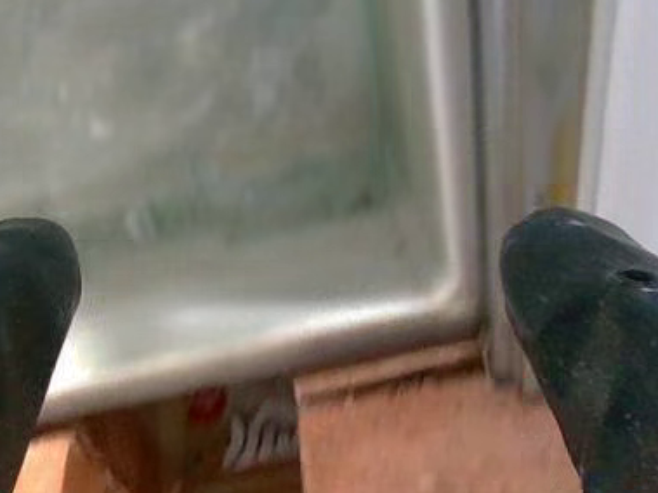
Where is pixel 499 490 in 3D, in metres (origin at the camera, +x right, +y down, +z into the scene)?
(0.091, 0.133, 0.404)

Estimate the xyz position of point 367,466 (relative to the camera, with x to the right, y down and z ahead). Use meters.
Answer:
(0.021, 0.128, 0.423)

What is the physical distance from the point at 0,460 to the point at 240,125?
0.37m

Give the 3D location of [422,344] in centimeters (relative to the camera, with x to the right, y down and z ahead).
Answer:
(5.7, 6.1, 45.3)

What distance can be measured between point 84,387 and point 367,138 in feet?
0.79

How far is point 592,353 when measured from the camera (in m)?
0.08

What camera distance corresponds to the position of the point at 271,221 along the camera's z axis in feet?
1.59

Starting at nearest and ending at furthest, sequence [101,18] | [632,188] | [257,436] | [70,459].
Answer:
[632,188] < [101,18] < [70,459] < [257,436]

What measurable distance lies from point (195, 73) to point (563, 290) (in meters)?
0.34

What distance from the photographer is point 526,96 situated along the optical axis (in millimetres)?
269

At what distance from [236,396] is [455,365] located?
1.050 feet

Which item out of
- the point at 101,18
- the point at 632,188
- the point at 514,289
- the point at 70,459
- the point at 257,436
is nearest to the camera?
the point at 514,289

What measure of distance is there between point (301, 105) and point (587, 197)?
0.20 m

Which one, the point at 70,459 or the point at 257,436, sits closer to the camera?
the point at 70,459

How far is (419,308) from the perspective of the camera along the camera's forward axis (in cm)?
43.8

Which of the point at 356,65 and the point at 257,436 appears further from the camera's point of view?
the point at 257,436

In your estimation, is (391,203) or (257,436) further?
(257,436)

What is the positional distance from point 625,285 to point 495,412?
0.37 metres

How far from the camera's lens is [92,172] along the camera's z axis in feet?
1.43

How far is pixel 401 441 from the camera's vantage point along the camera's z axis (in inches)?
16.88

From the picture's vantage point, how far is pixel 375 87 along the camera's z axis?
0.42 meters

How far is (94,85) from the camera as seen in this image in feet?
1.28

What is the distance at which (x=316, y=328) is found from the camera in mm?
438
